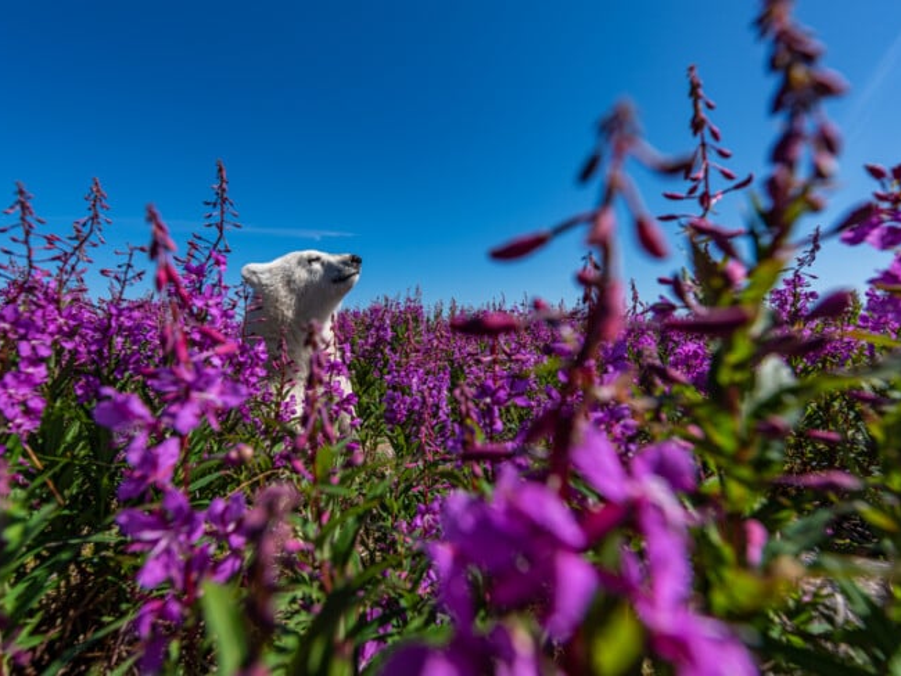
[request] How wide must the gripper open to fit around the purple flower at (516, 554)?
[reply] 3.0 centimeters
[request] How far away does the purple flower at (516, 554) sit from the point where this was shot?
[reply] 9.4 centimeters
